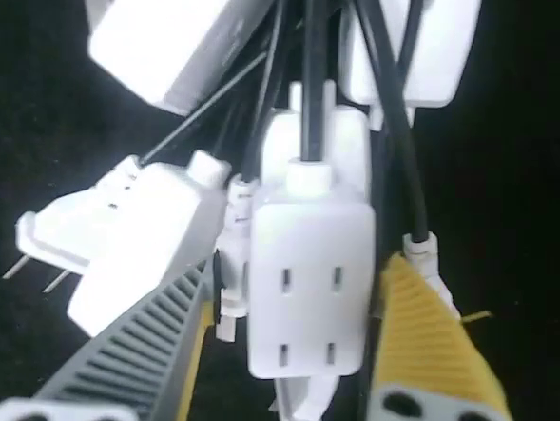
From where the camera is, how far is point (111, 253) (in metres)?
0.110

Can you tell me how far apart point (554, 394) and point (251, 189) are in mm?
153

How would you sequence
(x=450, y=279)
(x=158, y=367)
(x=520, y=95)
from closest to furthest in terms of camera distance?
(x=158, y=367) → (x=520, y=95) → (x=450, y=279)

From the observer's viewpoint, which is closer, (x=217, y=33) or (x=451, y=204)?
(x=217, y=33)

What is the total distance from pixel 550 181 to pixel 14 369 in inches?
7.64

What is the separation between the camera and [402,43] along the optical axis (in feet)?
0.338

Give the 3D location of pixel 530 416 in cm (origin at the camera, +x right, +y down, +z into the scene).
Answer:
(10.0, 8.2, 17.8)

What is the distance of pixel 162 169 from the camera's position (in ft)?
0.352

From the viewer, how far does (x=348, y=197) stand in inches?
3.89

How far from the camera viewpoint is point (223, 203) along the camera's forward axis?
117mm

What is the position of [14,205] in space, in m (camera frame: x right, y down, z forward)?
(-0.082, -0.002, 0.132)

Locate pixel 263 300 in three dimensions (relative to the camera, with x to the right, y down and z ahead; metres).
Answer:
(-0.004, 0.021, 0.101)

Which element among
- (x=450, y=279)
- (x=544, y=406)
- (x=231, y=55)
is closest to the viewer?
(x=231, y=55)

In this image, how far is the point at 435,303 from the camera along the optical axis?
100mm

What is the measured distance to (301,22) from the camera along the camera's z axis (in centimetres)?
10.2

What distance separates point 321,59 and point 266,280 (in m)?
0.051

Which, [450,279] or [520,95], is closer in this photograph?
[520,95]

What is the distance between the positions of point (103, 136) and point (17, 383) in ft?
0.321

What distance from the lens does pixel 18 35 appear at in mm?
116

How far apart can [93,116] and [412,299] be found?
10.1cm

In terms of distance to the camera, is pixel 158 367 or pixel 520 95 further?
pixel 520 95

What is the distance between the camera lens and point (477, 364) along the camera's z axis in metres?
0.083
